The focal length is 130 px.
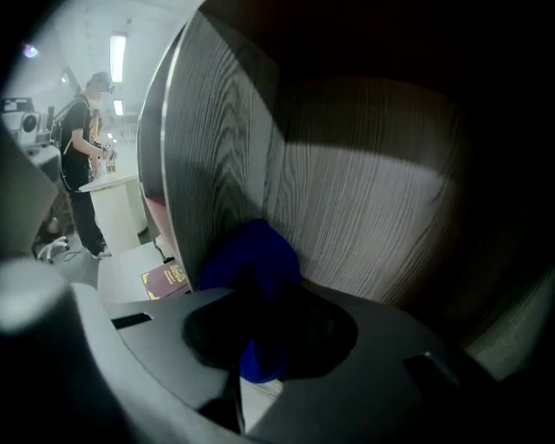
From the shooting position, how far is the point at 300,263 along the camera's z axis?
0.189m

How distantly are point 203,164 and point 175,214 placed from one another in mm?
40

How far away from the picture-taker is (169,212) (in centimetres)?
7.3

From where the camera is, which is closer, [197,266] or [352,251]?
[197,266]

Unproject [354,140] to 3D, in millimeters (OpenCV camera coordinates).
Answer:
(77, -79, 109)

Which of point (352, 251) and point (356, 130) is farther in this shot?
point (352, 251)

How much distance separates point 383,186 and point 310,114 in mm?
112

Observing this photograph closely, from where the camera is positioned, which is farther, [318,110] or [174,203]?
[318,110]

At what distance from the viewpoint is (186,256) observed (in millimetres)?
91

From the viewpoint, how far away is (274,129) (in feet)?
0.416

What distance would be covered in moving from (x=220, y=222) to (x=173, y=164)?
62 mm

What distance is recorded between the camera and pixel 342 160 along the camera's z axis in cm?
12.2

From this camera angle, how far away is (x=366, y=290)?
5.47 inches

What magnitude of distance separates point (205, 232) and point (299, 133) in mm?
147

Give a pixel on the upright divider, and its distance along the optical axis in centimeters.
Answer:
(218, 174), 9.6 centimeters

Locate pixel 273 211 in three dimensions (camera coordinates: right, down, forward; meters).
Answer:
(-0.005, -0.011, 0.184)

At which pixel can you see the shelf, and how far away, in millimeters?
(364, 218), 124 millimeters

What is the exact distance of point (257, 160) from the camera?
12.6 centimetres

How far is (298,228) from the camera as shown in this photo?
6.91 inches
